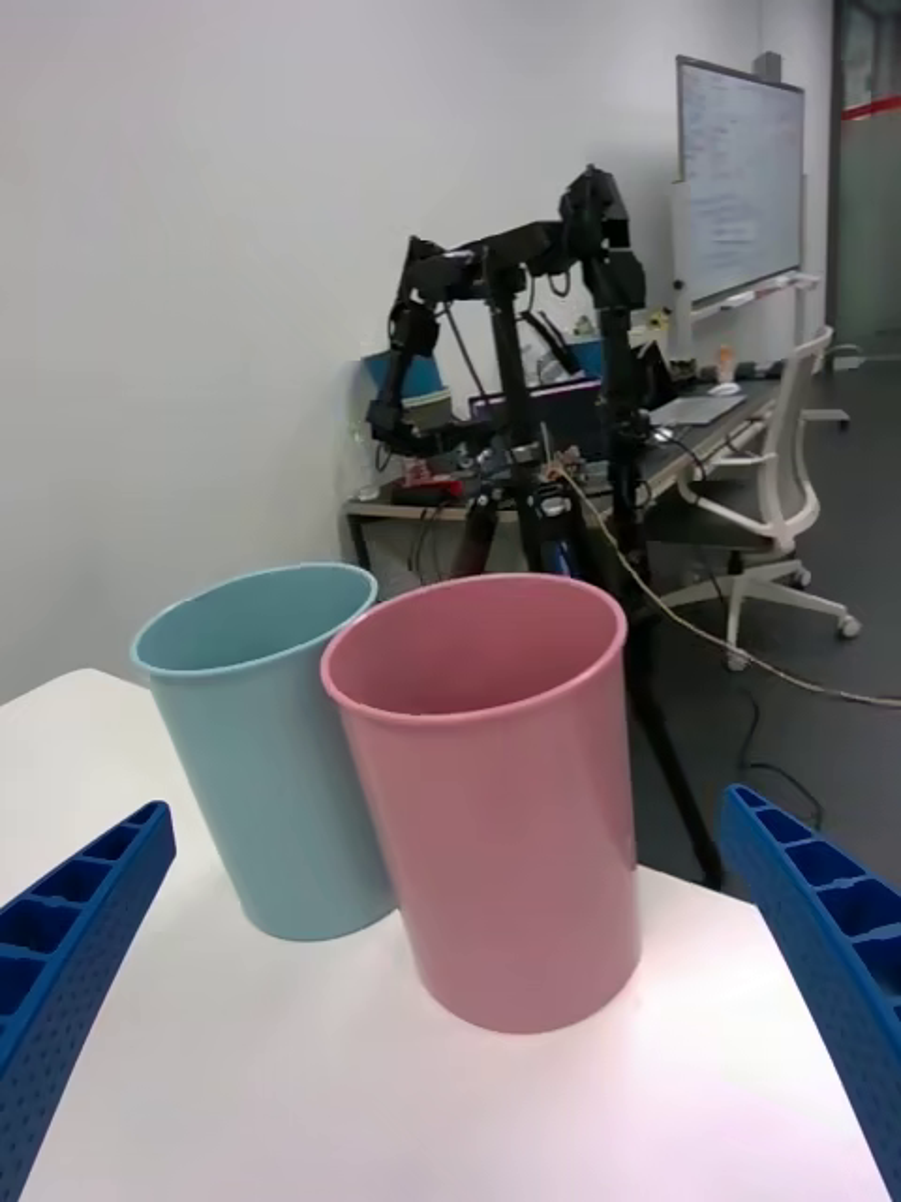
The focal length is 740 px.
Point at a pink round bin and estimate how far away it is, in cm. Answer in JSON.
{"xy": [492, 797], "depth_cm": 34.5}
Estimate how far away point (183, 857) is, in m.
0.61
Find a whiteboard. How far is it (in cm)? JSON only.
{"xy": [723, 177], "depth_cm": 323.2}
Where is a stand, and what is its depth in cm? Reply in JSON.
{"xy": [509, 282], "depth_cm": 86.7}
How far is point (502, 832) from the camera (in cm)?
35.5
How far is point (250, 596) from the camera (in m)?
0.56
